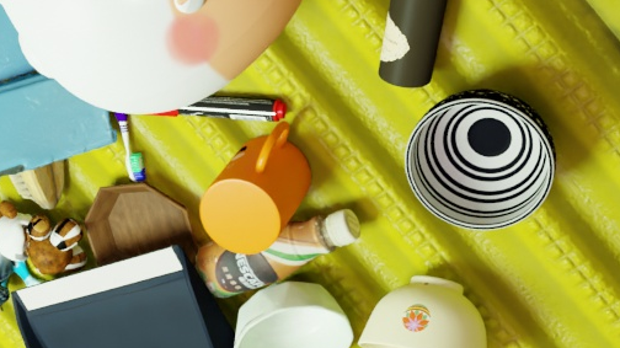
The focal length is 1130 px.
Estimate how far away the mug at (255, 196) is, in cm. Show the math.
Opposite edges: (290, 127), (205, 233)
Actual size across the line of sight ≈ 12.5 cm
Apparent size = √((290 − 205)² + (233 − 127)²) = 136 px
Distance from the camera = focal length × actual size ÷ apparent size = 1130 × 12.5 ÷ 136 = 103.9 cm
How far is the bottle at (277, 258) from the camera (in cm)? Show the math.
Opposite edges: (198, 269), (360, 229)
Actual size across the line of sight ≈ 16.2 cm
Apparent size = √((360 − 198)² + (269 − 229)²) = 167 px
Distance from the camera = focal length × actual size ÷ apparent size = 1130 × 16.2 ÷ 167 = 109.6 cm
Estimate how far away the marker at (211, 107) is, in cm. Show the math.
Opposite edges: (153, 113), (284, 118)
Actual size across the line of sight ≈ 12.5 cm
Apparent size = √((284 − 153)² + (118 − 113)²) = 131 px
Distance from the camera = focal length × actual size ÷ apparent size = 1130 × 12.5 ÷ 131 = 107.8 cm
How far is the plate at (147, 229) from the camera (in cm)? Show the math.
Opposite edges: (85, 226), (192, 227)
Actual size across the line of sight ≈ 11.2 cm
Apparent size = √((192 − 85)² + (227 − 226)²) = 107 px
Distance from the camera = focal length × actual size ÷ apparent size = 1130 × 11.2 ÷ 107 = 118.3 cm
